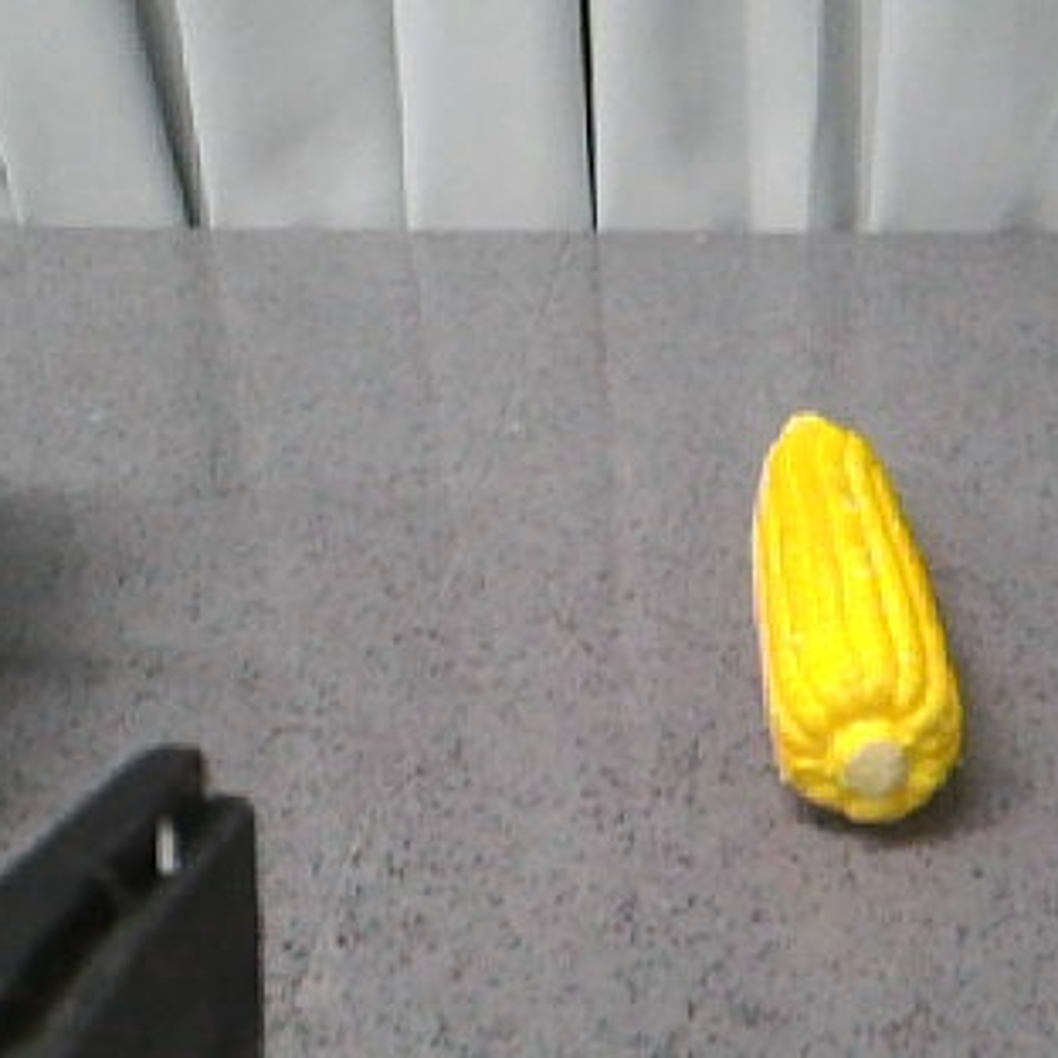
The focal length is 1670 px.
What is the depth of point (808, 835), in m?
0.419
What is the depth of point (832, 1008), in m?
0.369
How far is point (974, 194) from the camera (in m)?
0.774
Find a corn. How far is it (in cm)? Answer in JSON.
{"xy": [856, 662], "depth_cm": 40.6}
